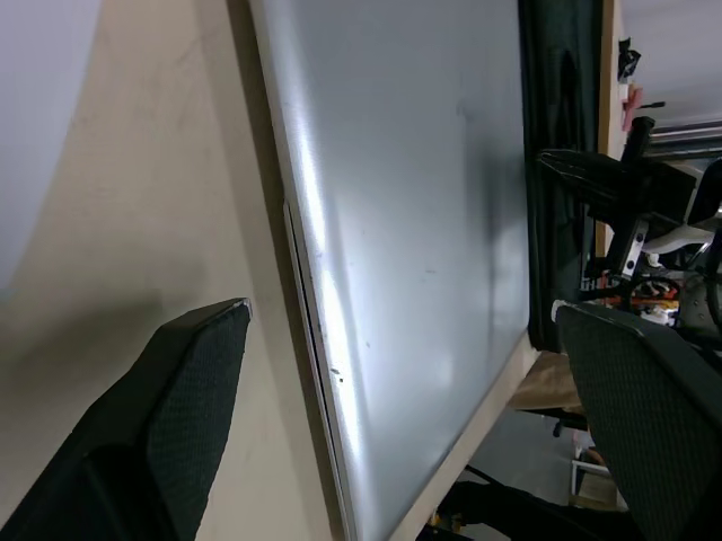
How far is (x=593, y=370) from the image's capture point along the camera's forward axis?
0.279 ft

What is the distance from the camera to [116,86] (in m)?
0.087

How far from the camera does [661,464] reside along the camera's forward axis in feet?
0.221

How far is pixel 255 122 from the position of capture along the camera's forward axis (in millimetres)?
118

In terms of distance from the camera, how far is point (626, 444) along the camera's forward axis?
0.248 ft

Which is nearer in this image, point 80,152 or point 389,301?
point 80,152

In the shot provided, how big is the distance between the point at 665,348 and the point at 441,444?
0.553 ft

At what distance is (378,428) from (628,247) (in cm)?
22.1

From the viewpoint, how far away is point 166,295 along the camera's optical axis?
100mm

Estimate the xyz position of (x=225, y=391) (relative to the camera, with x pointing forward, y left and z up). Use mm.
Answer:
(85, 26, -24)

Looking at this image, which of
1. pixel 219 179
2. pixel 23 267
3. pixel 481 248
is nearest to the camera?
pixel 23 267

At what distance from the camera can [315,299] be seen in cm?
12.7

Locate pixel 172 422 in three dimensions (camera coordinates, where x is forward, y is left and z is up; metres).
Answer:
(0.063, 0.027, -0.022)

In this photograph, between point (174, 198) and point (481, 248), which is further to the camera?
point (481, 248)

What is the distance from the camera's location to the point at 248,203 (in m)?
0.118

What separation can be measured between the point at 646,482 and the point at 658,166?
27.2 cm

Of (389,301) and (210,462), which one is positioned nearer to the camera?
(210,462)

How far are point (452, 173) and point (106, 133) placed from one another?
14.8cm

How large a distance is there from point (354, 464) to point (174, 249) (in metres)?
0.097

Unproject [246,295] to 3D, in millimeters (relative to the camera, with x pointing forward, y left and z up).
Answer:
(118, 31, -7)

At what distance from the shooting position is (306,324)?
0.428 ft

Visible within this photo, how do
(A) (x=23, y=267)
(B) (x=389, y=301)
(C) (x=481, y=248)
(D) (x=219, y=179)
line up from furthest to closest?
(C) (x=481, y=248) > (B) (x=389, y=301) > (D) (x=219, y=179) > (A) (x=23, y=267)

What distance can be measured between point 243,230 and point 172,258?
0.070 feet
